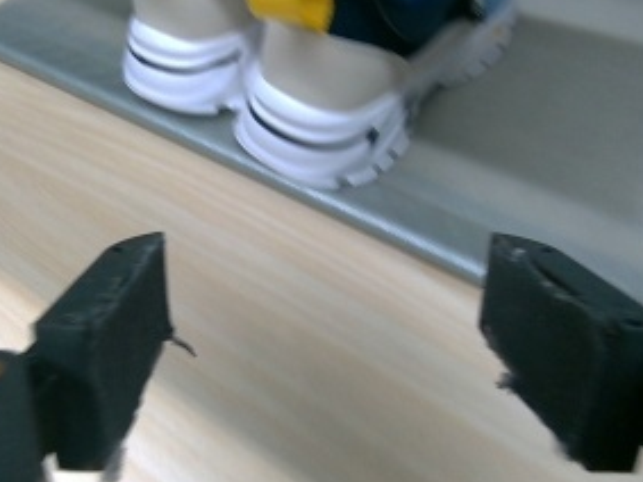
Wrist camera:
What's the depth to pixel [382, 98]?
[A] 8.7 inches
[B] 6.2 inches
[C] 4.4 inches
A

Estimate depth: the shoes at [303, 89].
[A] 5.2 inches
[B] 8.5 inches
B

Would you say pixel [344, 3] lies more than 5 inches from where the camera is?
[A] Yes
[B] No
A

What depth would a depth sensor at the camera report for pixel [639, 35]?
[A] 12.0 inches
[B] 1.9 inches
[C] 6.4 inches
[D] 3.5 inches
A

